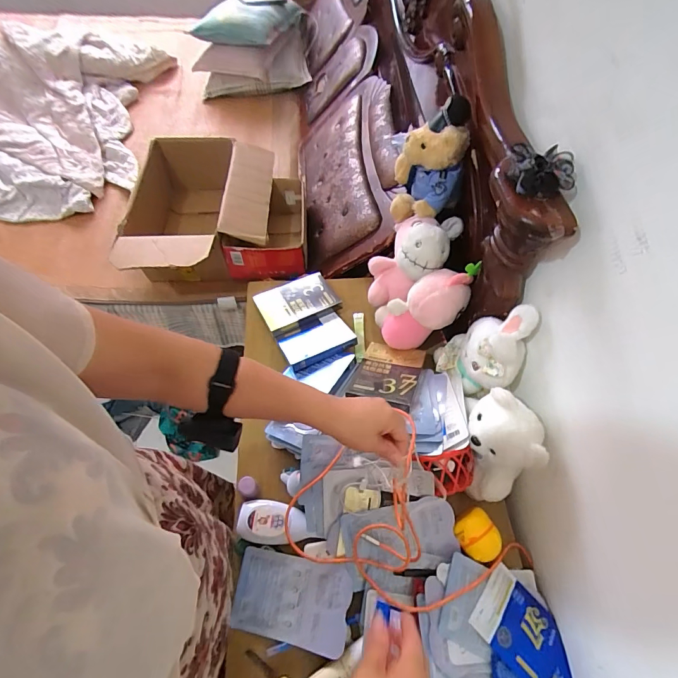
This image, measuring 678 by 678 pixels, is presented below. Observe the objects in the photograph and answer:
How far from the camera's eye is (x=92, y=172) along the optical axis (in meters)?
1.304

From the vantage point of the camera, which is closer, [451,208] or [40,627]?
[40,627]

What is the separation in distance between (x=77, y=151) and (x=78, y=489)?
152.4 centimetres

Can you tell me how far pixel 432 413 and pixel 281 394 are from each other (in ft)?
1.175

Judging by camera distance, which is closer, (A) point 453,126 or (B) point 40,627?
(B) point 40,627

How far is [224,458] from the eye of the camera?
51.32 inches

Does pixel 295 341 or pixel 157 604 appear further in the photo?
pixel 295 341

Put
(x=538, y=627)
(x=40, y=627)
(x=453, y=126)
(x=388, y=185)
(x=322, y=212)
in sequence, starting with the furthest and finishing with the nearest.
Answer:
1. (x=322, y=212)
2. (x=388, y=185)
3. (x=453, y=126)
4. (x=538, y=627)
5. (x=40, y=627)

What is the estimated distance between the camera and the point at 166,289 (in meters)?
1.104

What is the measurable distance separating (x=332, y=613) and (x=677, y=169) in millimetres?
786

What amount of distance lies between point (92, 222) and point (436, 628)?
4.606 ft

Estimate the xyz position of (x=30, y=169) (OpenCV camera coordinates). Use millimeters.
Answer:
(-1018, -560, 1265)

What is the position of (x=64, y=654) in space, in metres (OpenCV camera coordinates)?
(-0.147, 0.169, 0.205)

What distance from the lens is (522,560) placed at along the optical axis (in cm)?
66.8

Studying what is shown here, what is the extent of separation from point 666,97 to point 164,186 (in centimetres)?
126.9

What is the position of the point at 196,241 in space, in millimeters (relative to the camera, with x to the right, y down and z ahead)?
(-342, -235, 920)

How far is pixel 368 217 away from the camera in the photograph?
3.169 feet

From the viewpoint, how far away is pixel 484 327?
690 mm

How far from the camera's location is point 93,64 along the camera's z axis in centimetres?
157.1

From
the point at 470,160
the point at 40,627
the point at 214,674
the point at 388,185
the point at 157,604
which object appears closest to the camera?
the point at 40,627

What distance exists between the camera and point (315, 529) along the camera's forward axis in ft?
2.149

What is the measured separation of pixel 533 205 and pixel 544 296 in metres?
0.167

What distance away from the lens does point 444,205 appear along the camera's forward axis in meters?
0.811
